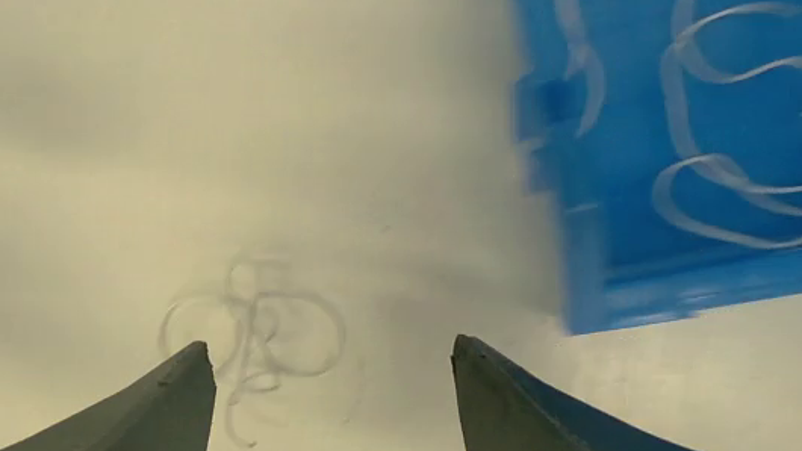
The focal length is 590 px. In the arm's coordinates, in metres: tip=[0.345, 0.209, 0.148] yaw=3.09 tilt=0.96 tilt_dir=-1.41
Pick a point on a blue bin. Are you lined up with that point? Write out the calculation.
Blue bin: pixel (671, 108)
Going straight down, the gripper lands at: (419, 332)
Error right in the image ≈ 0.106 m
Error up in the image ≈ 0.094 m
Image right, in the arm's axes = (cos(yaw), sin(yaw)) = (cos(3.09), sin(3.09)) = (-0.999, 0.052)
Image up, in the arm's axes = (-sin(yaw), cos(yaw)) = (-0.052, -0.999)
Move = error right * image right + error up * image up = 0.106 * (-0.999, 0.052) + 0.094 * (-0.052, -0.999) = (-0.111, -0.088) m
Goal = tip + move = (0.345, 0.209) + (-0.111, -0.088) = (0.234, 0.121) m
Length of the move = sqrt((-0.111)^2 + (-0.088)^2) = 0.142 m
Lined up (within 0.02 m)? 0.142 >= 0.02, so no
